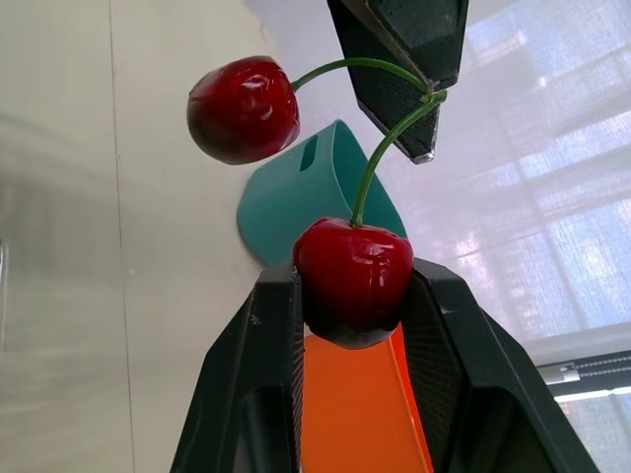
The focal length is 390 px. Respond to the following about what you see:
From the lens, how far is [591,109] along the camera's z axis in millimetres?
694

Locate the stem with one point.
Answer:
(373, 168)

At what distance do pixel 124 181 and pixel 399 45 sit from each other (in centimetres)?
33.4

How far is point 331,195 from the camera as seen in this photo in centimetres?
41.6

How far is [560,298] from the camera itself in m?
0.695

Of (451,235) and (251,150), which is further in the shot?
(451,235)

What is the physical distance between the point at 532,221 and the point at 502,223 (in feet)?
0.173

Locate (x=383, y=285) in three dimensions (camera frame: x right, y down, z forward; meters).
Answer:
(0.014, 0.010, 0.082)

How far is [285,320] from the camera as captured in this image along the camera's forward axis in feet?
0.222

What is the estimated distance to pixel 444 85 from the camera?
81 millimetres

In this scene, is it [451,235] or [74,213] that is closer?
[74,213]

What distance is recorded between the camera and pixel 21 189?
26.8 centimetres

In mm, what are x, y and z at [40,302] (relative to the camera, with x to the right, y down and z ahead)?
(-183, 43, 254)

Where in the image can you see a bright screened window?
(553,147)

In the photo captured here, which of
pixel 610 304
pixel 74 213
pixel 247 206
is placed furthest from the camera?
pixel 610 304

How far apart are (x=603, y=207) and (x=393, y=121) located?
2.478 ft

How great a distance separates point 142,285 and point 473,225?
61.9 centimetres

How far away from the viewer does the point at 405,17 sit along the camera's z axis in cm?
7.5

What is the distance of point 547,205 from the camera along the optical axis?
708 millimetres
